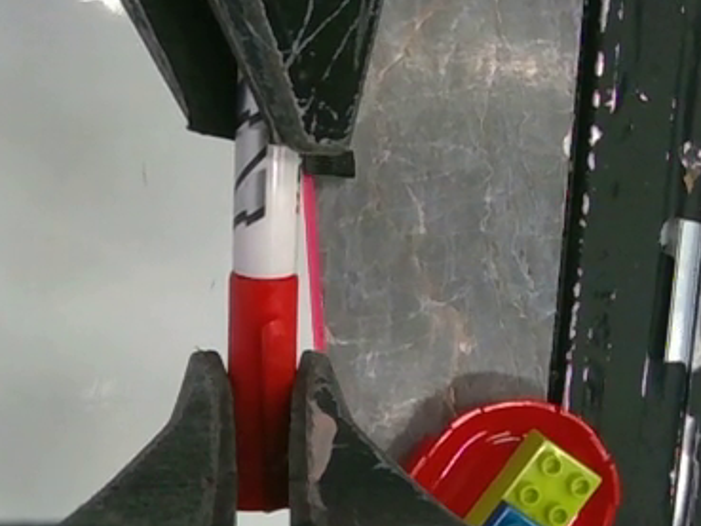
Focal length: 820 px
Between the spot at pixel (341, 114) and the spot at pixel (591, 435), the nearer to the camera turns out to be the spot at pixel (341, 114).
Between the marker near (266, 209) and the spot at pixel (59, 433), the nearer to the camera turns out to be the marker near (266, 209).
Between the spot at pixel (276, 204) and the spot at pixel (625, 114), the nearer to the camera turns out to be the spot at pixel (276, 204).
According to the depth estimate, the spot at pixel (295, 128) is 11.3 centimetres from the camera.
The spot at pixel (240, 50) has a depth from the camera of 10.3 centimetres.
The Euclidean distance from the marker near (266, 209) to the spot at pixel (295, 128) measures 1.4 centimetres.
